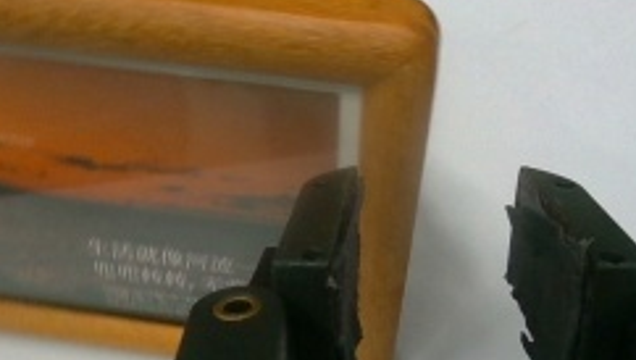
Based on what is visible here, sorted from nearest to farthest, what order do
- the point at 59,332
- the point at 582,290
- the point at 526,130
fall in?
the point at 582,290, the point at 59,332, the point at 526,130

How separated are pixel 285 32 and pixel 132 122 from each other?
0.058 metres

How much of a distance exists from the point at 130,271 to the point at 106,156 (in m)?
0.041

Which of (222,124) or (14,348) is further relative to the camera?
(14,348)

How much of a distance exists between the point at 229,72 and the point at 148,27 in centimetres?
1.8

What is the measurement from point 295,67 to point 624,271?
63mm

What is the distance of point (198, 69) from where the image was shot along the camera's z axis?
0.403ft

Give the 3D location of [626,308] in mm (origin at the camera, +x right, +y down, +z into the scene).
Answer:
(40, 17, 70)

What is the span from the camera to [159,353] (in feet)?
0.619

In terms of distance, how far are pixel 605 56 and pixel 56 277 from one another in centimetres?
24.9

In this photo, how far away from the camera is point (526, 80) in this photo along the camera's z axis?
0.258 metres

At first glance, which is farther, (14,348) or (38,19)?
(14,348)

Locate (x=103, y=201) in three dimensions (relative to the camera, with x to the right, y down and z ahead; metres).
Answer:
(-0.055, 0.006, 0.155)

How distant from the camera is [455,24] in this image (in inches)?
11.14

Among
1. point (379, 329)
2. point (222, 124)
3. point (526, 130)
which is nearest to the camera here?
point (222, 124)

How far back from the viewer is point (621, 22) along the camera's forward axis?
0.277 m

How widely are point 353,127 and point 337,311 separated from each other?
1.56 inches

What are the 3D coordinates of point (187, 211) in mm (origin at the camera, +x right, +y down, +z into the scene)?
(-32, 8, 145)

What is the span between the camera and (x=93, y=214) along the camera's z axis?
159 mm

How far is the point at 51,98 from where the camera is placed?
137mm

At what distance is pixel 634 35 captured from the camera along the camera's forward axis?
271mm

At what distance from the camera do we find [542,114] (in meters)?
0.245
